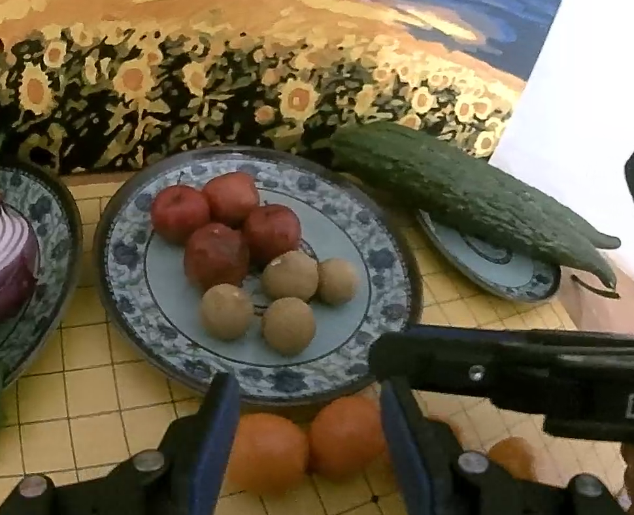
<question>Judging from the image, how far is the blue-patterned plate @ (167, 320) from the cucumber @ (468, 193), in centimeters? Round it. Format: JSON</question>
<answer>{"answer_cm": 20}</answer>
<question>Please estimate how far the spot at pixel (571, 169) lies from the sunflower painting @ (219, 0). I need it in centimeters. Round it. Format: JSON</question>
<answer>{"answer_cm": 38}</answer>
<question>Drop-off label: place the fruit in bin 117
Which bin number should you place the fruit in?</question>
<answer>You should place the fruit in bin 117.</answer>
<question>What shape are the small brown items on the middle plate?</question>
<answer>They are round, like little balls.</answer>
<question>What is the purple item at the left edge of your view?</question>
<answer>A cut red onion</answer>
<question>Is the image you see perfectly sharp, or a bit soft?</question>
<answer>A bit soft</answer>
